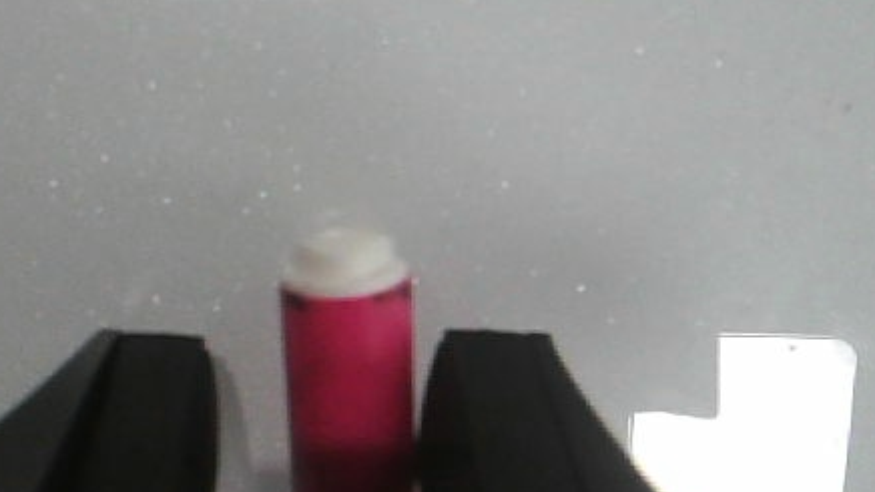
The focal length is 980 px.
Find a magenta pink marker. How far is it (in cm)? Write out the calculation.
Location: (350, 412)
Endpoints: (291, 471), (414, 466)
Apparent size = √((414 − 291)² + (471 − 466)²) = 123 px
Physical size ≈ 1.4 cm
Distance = focal length × physical size / apparent size = 980 × 1.4 / 123 = 11.2 cm
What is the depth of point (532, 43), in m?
0.119
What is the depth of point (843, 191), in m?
0.122
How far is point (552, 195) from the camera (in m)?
0.122
